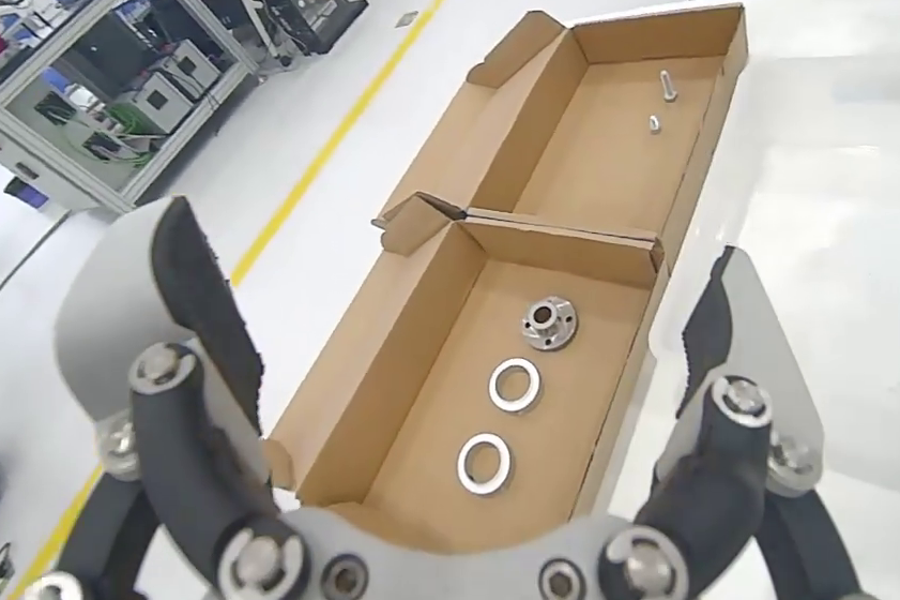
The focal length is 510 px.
* **breadth of the hub at (547, 323):** 5.3cm
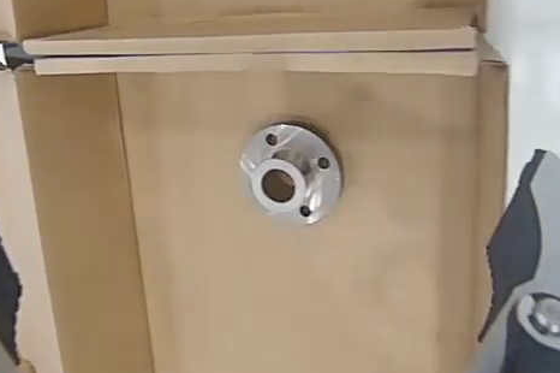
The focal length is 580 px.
* **breadth of the round metal flange at (289, 172):** 4.9cm
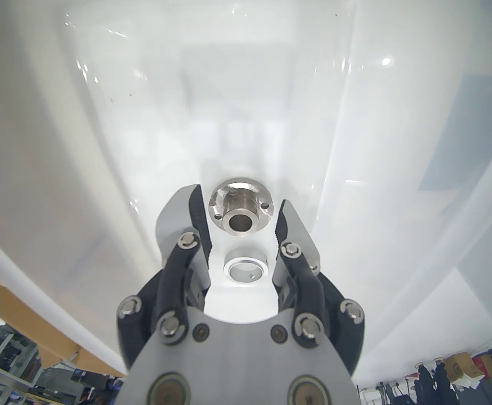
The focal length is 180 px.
* **breadth of the flanged hub at (241, 212):** 5.3cm
